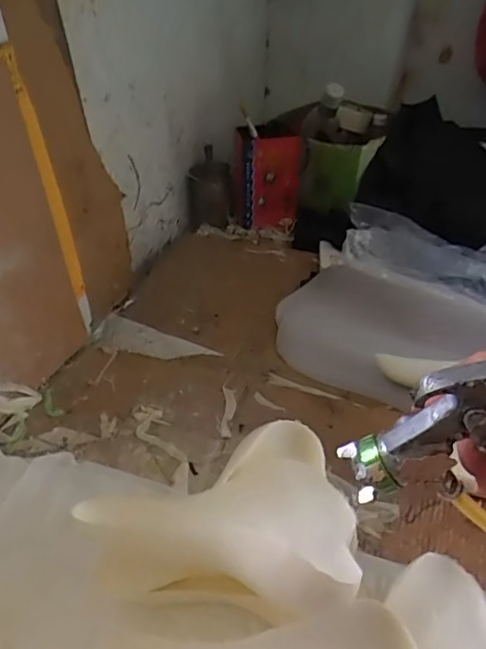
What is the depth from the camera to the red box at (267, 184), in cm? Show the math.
Edges: (270, 124), (262, 230)
True size across the line of sight ≈ 21.6 cm
Size in pixels = √((270 − 262)² + (230 − 124)²) = 106 px
Focal length ≈ 560 px
Distance = focal length × true size ÷ size in pixels = 560 × 21.6 ÷ 106 = 114.1 cm
